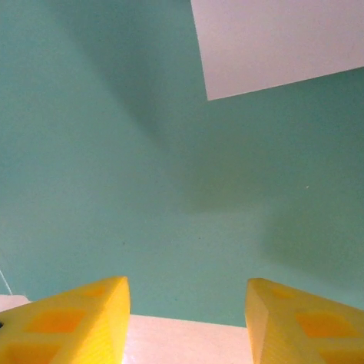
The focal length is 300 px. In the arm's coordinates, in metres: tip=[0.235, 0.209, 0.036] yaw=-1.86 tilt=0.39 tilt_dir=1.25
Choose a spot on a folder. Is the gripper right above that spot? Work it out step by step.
Folder: at (132, 177)
Where the gripper would land: (211, 248)
Offset right in the picture ≈ -0.032 m
Offset up in the picture ≈ 0.025 m
Picture right, in the arm's axes = (cos(yaw), sin(yaw)) = (cos(-1.86), sin(-1.86)) = (-0.285, -0.958)
Picture up, in the arm's axes = (-sin(yaw), cos(yaw)) = (0.958, -0.285)
Move = offset right × picture right + offset up × picture up = -0.032 × (-0.285, -0.958) + 0.025 × (0.958, -0.285) = (0.033, 0.024) m
New position = tip + move = (0.235, 0.209) + (0.033, 0.024) = (0.268, 0.233) m
Distance to move = √(0.033² + 0.024²) = 0.041 m
Lined up (within 0.02 m)? 0.041 ≥ 0.02, so no
